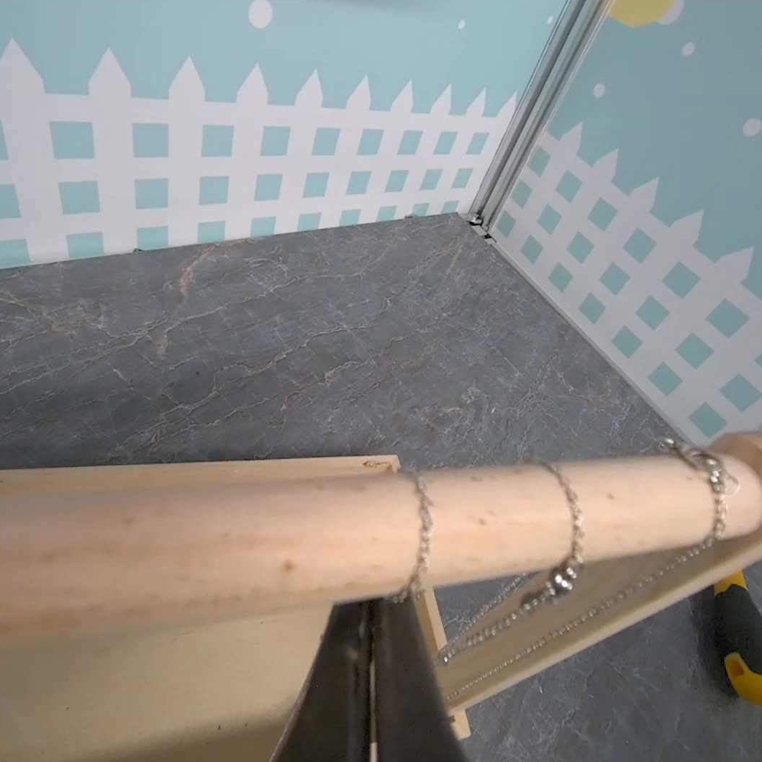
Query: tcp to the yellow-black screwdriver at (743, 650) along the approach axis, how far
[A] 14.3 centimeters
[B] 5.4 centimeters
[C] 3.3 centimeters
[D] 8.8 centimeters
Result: A
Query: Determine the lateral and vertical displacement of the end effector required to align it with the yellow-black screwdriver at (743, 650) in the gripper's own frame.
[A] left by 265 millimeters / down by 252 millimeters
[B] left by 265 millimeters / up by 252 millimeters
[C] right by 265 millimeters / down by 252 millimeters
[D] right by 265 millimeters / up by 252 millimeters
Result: C
